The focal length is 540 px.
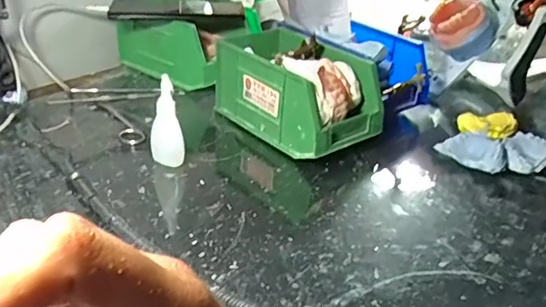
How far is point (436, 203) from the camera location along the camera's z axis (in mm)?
483

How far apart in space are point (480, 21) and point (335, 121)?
0.251 metres

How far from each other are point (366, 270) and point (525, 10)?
1.323 ft

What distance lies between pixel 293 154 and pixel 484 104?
32.6 centimetres

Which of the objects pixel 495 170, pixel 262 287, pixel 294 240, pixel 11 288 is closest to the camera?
pixel 11 288

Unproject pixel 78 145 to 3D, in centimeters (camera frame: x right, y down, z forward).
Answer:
(-19.3, -0.8, 53.0)

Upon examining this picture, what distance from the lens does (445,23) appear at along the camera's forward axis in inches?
25.27

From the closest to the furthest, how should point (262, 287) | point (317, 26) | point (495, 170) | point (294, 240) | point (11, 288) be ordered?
point (11, 288)
point (262, 287)
point (294, 240)
point (495, 170)
point (317, 26)

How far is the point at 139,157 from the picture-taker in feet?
1.715

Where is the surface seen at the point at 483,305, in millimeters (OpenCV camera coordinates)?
(146, 106, 373)

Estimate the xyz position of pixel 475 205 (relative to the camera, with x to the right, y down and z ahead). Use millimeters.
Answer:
(182, 46, 481)

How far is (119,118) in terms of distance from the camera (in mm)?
591

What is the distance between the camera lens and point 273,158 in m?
0.555

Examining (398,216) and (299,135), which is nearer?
(398,216)

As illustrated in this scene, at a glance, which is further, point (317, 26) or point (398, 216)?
point (317, 26)

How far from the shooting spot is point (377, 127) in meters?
0.558

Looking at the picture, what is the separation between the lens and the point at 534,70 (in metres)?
0.776

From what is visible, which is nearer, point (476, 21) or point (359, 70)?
point (359, 70)

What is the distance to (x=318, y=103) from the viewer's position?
0.509 m

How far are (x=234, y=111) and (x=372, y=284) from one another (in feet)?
0.922

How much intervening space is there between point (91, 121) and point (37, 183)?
0.422ft

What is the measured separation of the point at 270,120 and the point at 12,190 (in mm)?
250

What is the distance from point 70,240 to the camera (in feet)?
0.467
